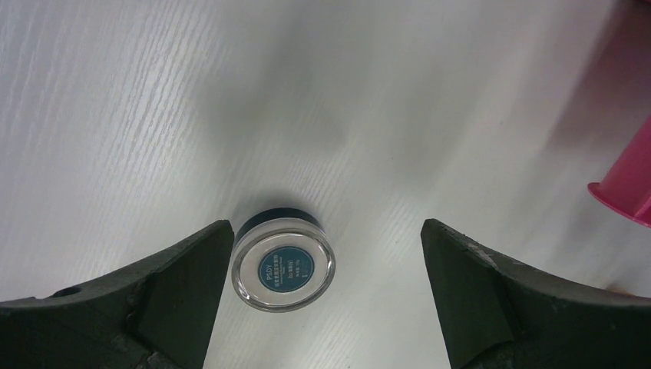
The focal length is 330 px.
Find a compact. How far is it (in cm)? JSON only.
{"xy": [283, 263], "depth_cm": 20.2}
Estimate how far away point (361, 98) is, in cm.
19.7
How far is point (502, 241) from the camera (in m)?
0.272
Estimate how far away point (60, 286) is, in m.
0.197
